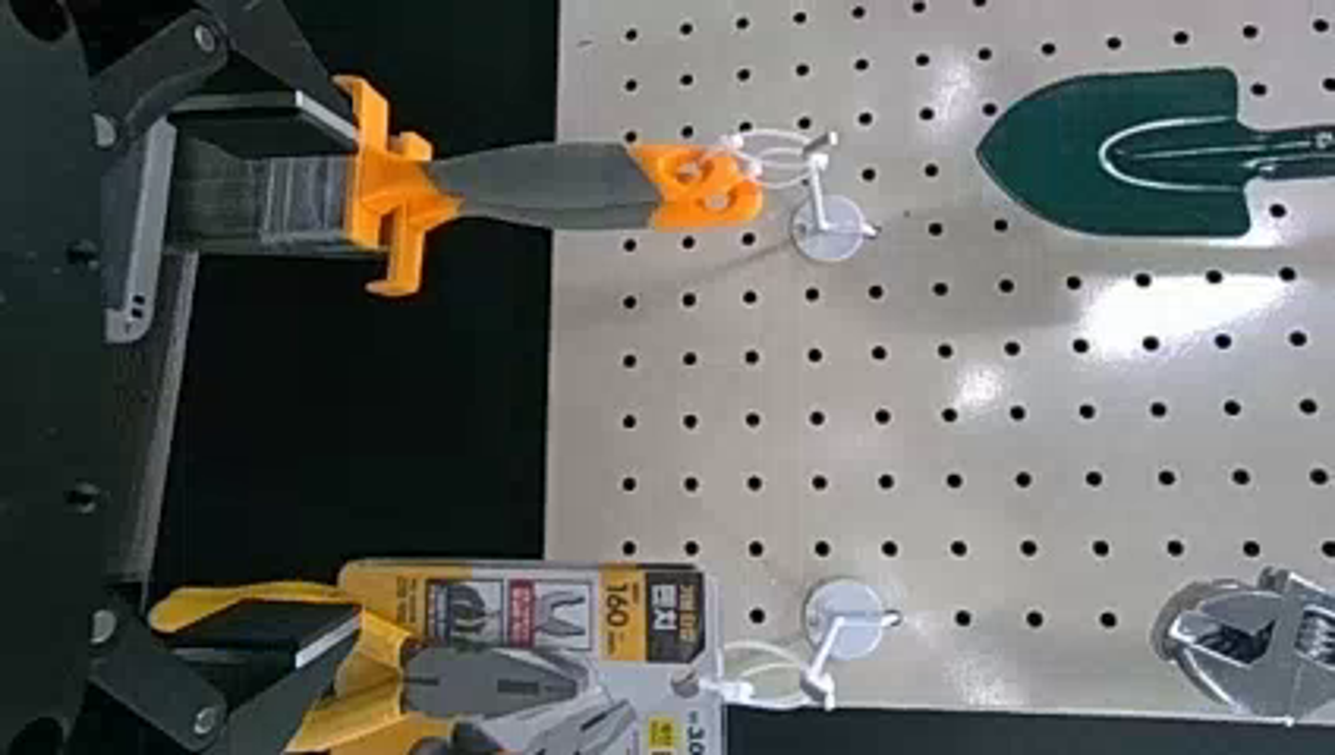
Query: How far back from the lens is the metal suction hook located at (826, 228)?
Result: 31.7 centimeters
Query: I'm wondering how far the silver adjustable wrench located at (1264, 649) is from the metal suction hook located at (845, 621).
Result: 13.7 centimeters
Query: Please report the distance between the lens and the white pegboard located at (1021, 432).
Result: 29.7 centimeters
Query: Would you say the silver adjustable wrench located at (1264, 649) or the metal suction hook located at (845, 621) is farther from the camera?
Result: the metal suction hook
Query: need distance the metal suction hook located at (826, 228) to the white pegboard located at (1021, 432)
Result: 12.5 centimeters
